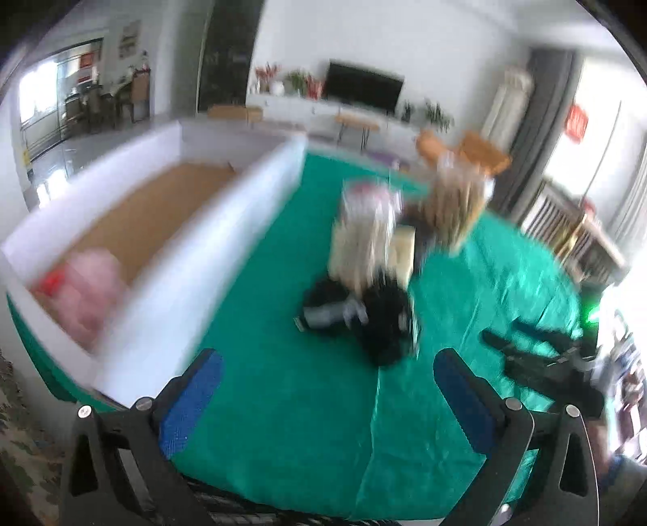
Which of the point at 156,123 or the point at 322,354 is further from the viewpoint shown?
the point at 156,123

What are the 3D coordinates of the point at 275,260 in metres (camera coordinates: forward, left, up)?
(0.312, 0.066, 0.024)

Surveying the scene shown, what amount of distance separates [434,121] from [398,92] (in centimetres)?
51.6

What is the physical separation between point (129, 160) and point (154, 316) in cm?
39.7

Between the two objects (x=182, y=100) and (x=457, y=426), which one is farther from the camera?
(x=182, y=100)

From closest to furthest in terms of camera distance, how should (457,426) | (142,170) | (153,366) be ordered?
1. (153,366)
2. (457,426)
3. (142,170)

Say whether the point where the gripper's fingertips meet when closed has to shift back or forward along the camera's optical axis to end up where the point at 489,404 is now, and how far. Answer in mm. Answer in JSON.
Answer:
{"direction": "back", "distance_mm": 70}

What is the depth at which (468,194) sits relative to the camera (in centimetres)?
34.2

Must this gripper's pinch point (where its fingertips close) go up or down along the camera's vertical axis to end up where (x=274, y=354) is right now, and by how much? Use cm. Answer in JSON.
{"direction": "down", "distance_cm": 3.7}

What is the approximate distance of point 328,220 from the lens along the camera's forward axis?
1.313 feet

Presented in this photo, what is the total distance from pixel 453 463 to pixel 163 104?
4771mm

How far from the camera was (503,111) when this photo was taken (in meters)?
1.657

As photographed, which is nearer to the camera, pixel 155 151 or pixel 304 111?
pixel 155 151

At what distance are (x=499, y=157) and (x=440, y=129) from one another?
0.915 meters

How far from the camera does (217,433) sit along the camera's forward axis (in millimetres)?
165

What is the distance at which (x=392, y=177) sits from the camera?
2.016ft

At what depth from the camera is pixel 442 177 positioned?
36.0cm

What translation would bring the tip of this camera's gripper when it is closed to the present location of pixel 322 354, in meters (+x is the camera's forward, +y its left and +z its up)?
(0.107, 0.005, -0.040)

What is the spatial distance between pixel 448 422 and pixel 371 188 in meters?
0.277

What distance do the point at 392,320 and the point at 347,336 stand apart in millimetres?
55

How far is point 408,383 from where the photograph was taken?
0.766 feet

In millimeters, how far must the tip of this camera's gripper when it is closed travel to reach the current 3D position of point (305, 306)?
120

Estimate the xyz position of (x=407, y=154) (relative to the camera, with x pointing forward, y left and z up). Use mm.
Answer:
(2440, -897, 1394)

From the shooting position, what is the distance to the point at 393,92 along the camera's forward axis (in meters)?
2.115

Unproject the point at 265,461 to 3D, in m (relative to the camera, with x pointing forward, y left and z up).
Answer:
(0.159, 0.050, -0.149)

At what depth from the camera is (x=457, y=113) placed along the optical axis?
81.43 inches

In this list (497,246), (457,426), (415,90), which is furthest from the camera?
(415,90)
